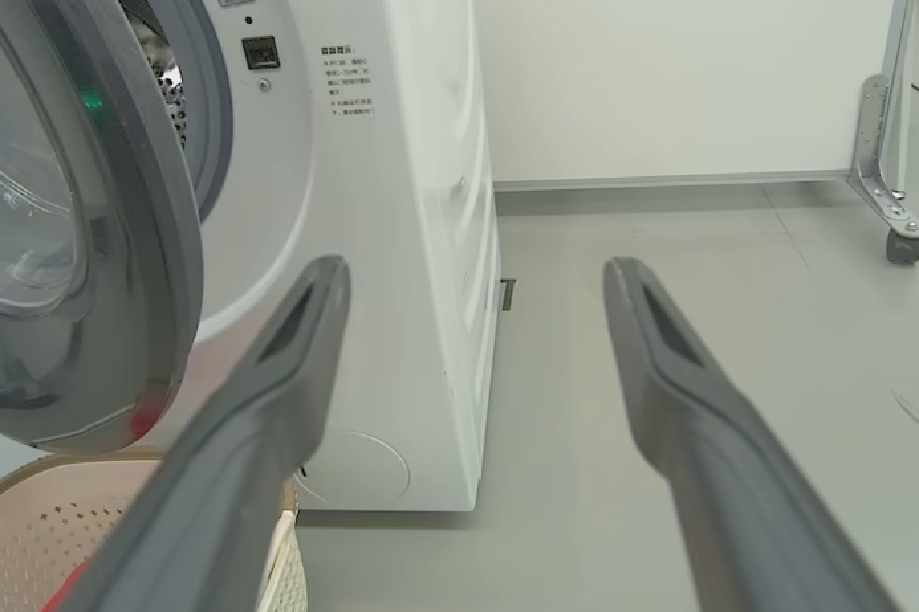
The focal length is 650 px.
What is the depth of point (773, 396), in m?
0.73
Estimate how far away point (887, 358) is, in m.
0.76
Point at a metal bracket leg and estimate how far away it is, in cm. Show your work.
Position in the image: (907, 228)
Opposite edges: (860, 102), (902, 262)
Apparent size = sqrt((902 - 860)**2 + (262 - 102)**2) = 165 px
Real size ~ 24.6 cm
Depth = focal length * real size / apparent size = 650 * 24.6 / 165 = 96.9 cm
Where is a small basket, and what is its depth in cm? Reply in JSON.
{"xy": [47, 513], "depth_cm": 56.6}
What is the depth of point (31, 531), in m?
0.56
